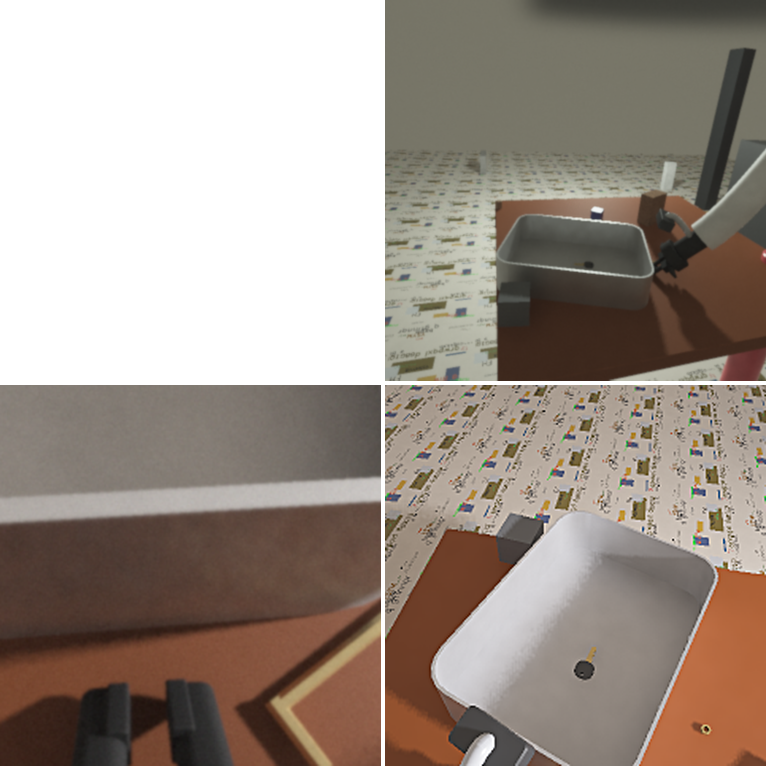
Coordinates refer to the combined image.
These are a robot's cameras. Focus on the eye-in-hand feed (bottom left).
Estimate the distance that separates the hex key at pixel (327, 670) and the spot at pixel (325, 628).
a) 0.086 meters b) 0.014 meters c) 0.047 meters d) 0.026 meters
b
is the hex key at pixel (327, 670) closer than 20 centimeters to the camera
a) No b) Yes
b
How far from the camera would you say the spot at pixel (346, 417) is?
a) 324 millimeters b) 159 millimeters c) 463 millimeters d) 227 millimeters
b
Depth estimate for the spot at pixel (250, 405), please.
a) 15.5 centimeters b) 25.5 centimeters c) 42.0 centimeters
a
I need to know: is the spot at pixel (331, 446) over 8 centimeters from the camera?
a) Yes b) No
a
